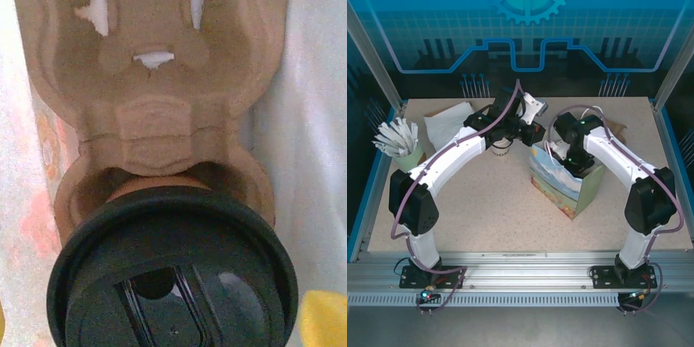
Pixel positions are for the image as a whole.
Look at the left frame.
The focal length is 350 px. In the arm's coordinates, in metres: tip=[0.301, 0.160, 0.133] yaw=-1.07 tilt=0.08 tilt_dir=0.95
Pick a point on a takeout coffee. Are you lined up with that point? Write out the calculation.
Takeout coffee: at (171, 305)
Spot straight below the gripper: (151, 287)
Gap right in the image ≈ 0.006 m
Gap up in the image ≈ -0.006 m
Image right, in the arm's axes = (cos(yaw), sin(yaw)) = (cos(-1.07), sin(-1.07)) = (0.480, -0.877)
Image up, in the arm's axes = (-sin(yaw), cos(yaw)) = (0.877, 0.480)
Move = gap right × image right + gap up × image up = 0.006 × (0.480, -0.877) + (-0.006) × (0.877, 0.480) = (-0.002, -0.008) m
Target = tip + move = (0.301, 0.160) + (-0.002, -0.008) = (0.299, 0.152) m
Length of the move = √((-0.002)² + (-0.008)²) = 0.008 m
Lined up (within 0.02 m)? 0.008 < 0.02, so yes
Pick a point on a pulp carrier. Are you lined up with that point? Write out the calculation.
Pulp carrier: at (149, 93)
Spot straight below the gripper: (151, 287)
Gap right in the image ≈ -0.002 m
Gap up in the image ≈ 0.043 m
Image right, in the arm's axes = (cos(yaw), sin(yaw)) = (cos(-1.07), sin(-1.07)) = (0.480, -0.877)
Image up, in the arm's axes = (-sin(yaw), cos(yaw)) = (0.877, 0.480)
Move = gap right × image right + gap up × image up = -0.002 × (0.480, -0.877) + 0.043 × (0.877, 0.480) = (0.037, 0.022) m
Target = tip + move = (0.301, 0.160) + (0.037, 0.022) = (0.338, 0.182) m
Length of the move = √(0.037² + 0.022²) = 0.043 m
Lined up (within 0.02 m)? 0.043 ≥ 0.02, so no
